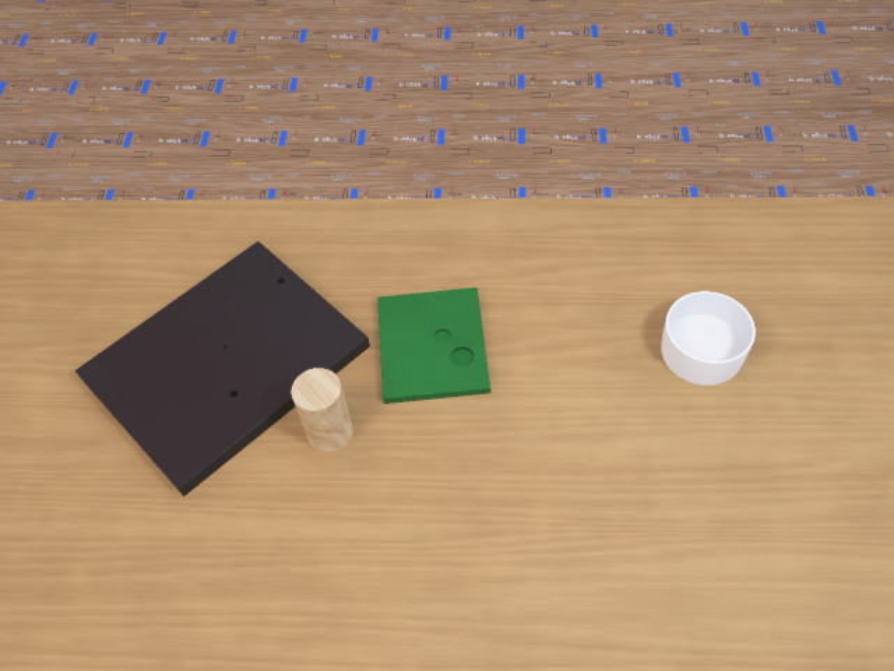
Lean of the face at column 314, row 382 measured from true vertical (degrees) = 90
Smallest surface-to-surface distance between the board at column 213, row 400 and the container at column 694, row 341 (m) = 0.275
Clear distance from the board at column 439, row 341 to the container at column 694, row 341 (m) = 0.163
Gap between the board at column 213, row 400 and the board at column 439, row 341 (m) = 0.010
